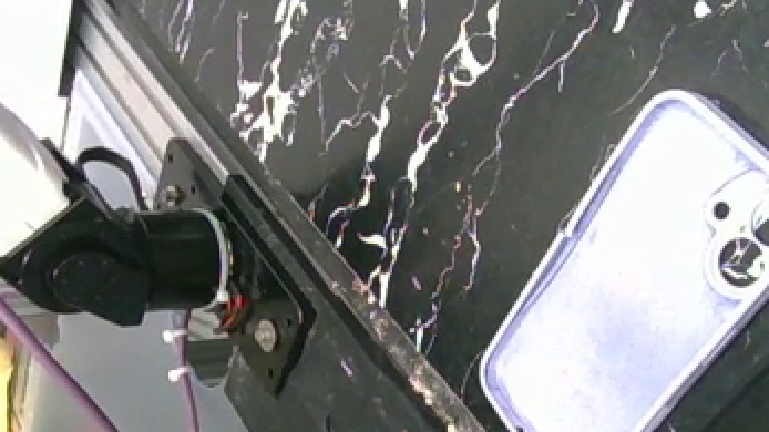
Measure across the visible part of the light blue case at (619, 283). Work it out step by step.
Actual span: about 7.4 cm
Endpoints: (561, 233), (708, 361)
Apparent span = sqrt((708 - 561)^2 + (361 - 233)^2) = 195 px
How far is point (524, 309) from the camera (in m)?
0.364
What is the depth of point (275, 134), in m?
0.507
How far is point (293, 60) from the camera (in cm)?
48.4
